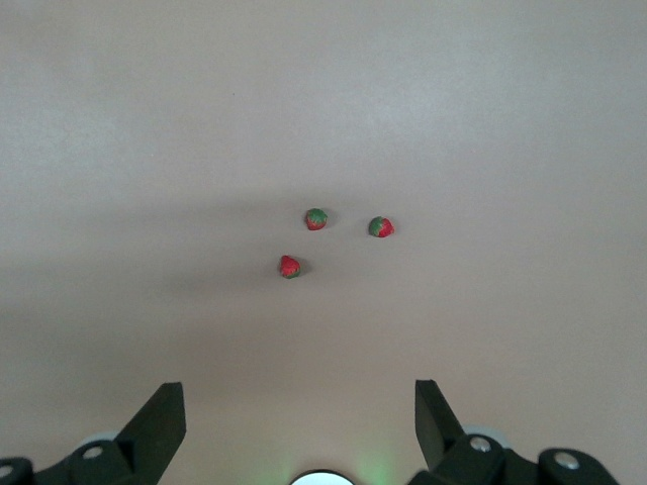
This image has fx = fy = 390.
What's the distance from my viewpoint to pixel column 262, row 419? Reply in plain English.
The camera is 709 millimetres from pixel column 262, row 419.
delta depth pixel column 518, row 43 vs pixel column 576, row 465? Reply in plain English.
It's 445 millimetres deeper.
Along the viewing direction, how far away is pixel column 576, row 158? Reply in plain English.
Roughly 571 millimetres from the viewpoint.
Of the two, pixel column 291, row 373 and pixel column 95, row 92, which is closest to the camera? Reply in plain English.
Pretty sure it's pixel column 95, row 92.
Please estimate how far pixel column 518, row 43 lies from pixel column 291, row 373. Reply in plain English.
Roughly 618 millimetres.
So how far away from us is pixel column 316, row 320 in this picture? Reply in plain English.
Maybe 657 millimetres.
Pixel column 576, row 465 and pixel column 262, row 419: distance? Reply in plain English.
Best guess: 695 millimetres.
